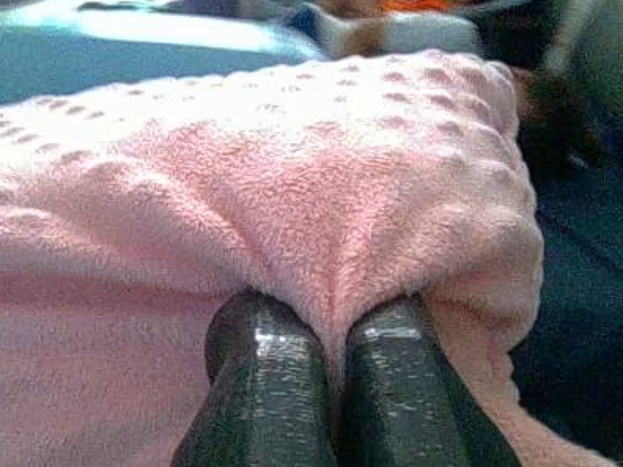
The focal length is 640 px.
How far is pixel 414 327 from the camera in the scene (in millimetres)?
76

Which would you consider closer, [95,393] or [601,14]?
[95,393]

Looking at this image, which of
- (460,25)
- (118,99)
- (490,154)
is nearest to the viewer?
(490,154)

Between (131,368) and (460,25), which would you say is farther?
(460,25)

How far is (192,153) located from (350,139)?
0.027 metres

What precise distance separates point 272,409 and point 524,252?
6.2cm

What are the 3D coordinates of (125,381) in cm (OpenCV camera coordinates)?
(-3.1, 2.5, 10.3)

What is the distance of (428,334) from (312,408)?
0.78 inches

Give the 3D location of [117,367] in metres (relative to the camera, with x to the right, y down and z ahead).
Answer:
(-0.033, 0.022, 0.104)

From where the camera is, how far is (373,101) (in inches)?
5.47

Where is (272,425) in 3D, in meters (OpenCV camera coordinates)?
(-0.004, 0.019, 0.061)

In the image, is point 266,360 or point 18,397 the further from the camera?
point 18,397

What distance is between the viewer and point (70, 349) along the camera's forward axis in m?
0.106

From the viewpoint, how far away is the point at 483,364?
103mm

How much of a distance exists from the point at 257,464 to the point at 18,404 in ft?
0.215

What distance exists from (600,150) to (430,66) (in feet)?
2.804

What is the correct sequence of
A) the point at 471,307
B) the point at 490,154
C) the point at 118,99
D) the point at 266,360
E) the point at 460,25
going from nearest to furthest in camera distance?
the point at 266,360
the point at 471,307
the point at 490,154
the point at 118,99
the point at 460,25

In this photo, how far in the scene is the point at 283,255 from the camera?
0.285 feet

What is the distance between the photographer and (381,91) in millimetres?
147

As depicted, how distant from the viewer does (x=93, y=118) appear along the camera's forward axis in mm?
152

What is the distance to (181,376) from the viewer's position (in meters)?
0.102

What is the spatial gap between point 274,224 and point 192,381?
0.031 metres

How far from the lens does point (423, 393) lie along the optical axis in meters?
0.066
